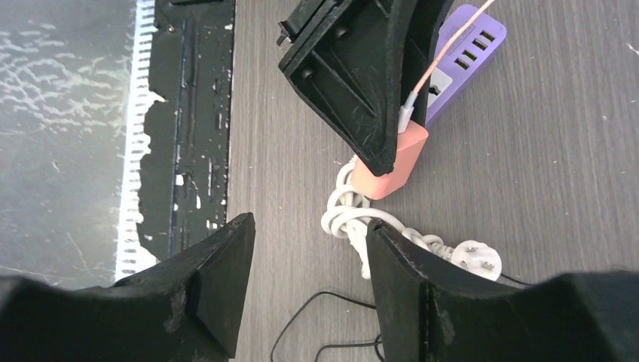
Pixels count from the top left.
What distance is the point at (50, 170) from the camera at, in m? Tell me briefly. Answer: The z-distance from the camera to the point at (50, 170) is 0.387 m.
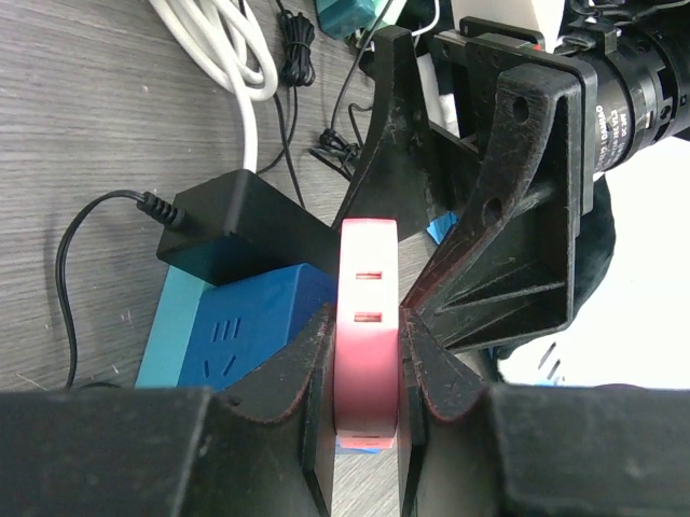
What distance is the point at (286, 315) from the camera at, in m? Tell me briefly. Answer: The z-distance from the camera to the point at (286, 315) is 0.158 m.
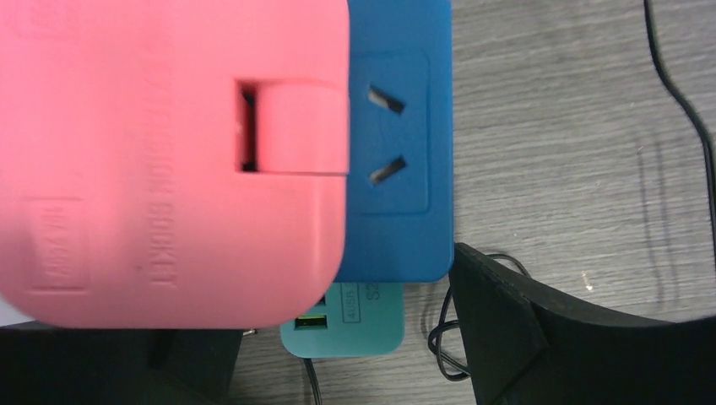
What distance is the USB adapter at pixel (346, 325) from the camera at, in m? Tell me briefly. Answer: The z-distance from the camera to the USB adapter at pixel (346, 325) is 0.134 m.
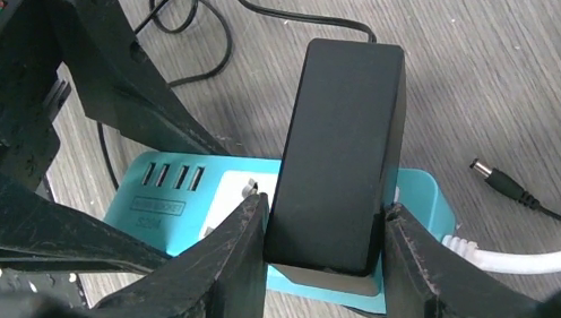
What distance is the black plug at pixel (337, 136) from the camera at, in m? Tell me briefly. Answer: The z-distance from the camera to the black plug at pixel (337, 136) is 0.139 m.
